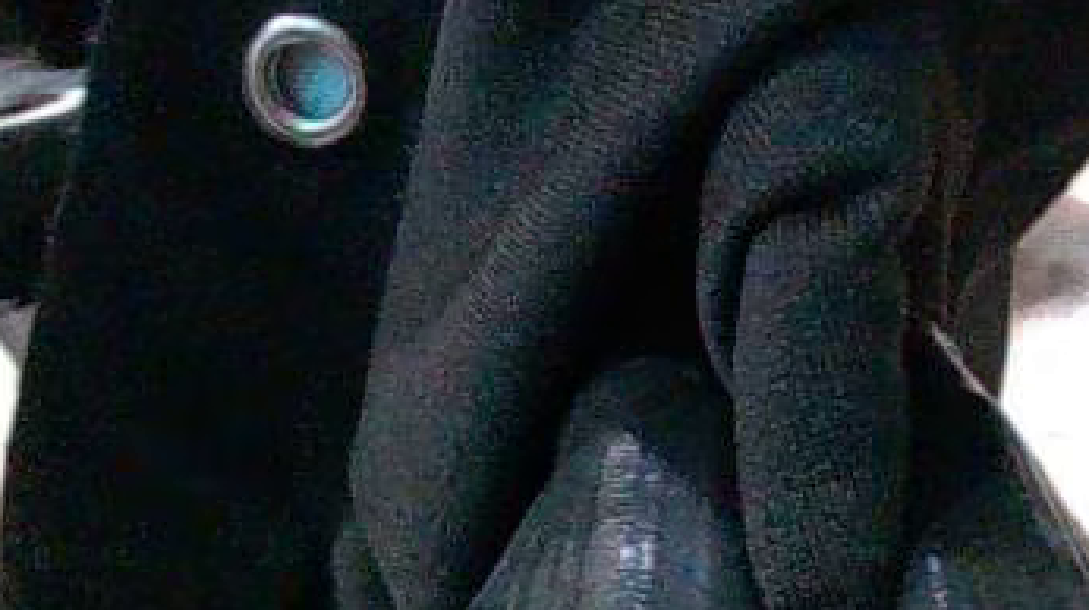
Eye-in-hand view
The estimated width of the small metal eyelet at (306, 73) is 11 millimetres.
